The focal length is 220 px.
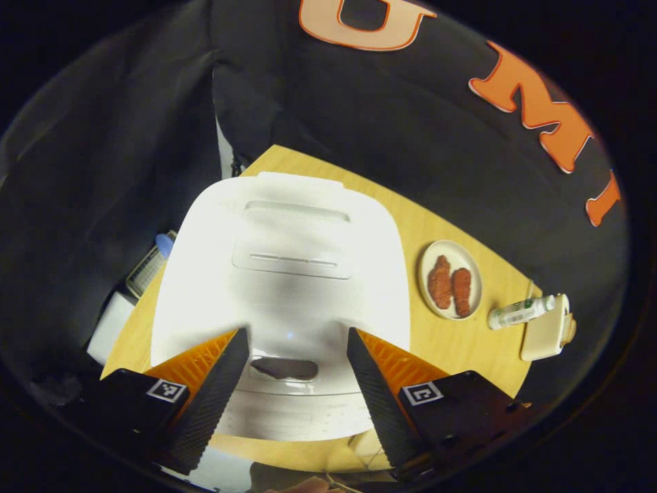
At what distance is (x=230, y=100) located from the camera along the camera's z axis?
1.805 ft

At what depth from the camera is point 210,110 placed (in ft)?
1.868

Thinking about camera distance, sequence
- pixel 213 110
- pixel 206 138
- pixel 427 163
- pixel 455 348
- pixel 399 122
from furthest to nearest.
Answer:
1. pixel 206 138
2. pixel 213 110
3. pixel 427 163
4. pixel 399 122
5. pixel 455 348

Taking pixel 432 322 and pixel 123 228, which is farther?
pixel 123 228

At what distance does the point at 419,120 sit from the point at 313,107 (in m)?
0.294

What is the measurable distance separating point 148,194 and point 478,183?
103.3 centimetres

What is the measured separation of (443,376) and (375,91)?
1.874 ft

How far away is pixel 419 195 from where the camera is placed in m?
0.595

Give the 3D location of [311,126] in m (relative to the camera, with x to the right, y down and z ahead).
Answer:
(-0.040, -0.413, 0.570)

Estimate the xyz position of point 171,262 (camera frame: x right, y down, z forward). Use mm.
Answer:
(-139, 16, 158)

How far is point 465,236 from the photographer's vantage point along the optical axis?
1.855ft

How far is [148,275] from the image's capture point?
0.826 m

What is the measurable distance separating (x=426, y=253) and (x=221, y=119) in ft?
2.806

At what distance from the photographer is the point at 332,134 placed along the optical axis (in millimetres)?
560

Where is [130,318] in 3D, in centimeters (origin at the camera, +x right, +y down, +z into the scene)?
(-37.2, 15.8, 26.6)

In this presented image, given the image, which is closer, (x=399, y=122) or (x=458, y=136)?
(x=458, y=136)

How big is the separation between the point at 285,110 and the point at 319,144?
0.570 feet

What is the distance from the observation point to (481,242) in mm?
613

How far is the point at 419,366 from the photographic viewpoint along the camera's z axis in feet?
0.312

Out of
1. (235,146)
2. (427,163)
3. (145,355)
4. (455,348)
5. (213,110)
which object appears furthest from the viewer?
(235,146)

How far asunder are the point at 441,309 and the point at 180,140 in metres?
0.945

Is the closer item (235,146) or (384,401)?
(384,401)

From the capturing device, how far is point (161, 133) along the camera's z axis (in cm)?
43.6
